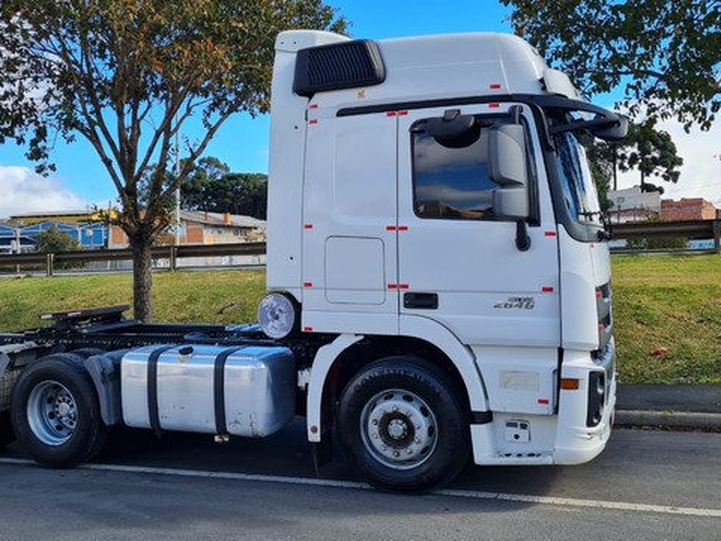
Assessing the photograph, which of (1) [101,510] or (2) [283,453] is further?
(2) [283,453]

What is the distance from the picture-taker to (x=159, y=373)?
628cm

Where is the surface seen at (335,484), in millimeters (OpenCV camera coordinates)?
(-204, 1741, 6018)

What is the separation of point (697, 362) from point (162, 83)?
8.91 metres

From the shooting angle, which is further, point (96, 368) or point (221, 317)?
point (221, 317)

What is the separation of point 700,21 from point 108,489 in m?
8.15

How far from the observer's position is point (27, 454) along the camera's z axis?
7022 millimetres

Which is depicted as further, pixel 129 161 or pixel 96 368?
pixel 129 161

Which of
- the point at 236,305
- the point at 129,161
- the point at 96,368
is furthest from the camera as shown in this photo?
the point at 236,305

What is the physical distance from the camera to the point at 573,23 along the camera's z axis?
34.0 feet

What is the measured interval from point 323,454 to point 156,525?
1.48 meters

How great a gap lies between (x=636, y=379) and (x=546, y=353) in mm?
5180

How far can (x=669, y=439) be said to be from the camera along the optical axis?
7585mm

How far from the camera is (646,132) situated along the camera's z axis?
1054cm

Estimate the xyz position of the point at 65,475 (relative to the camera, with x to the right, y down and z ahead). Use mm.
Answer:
(-2621, 1822, 6430)

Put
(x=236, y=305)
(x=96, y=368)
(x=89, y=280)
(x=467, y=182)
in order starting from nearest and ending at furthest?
(x=467, y=182) → (x=96, y=368) → (x=236, y=305) → (x=89, y=280)

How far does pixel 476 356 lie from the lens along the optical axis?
5.46 metres

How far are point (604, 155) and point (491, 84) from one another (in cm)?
355

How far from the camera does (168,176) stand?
12.5 m

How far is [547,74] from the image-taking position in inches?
219

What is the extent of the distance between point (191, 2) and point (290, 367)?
6341 millimetres

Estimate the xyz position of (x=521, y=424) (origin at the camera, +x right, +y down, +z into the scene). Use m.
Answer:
(1.14, 1.10, 5.35)

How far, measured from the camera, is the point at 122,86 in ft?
36.7
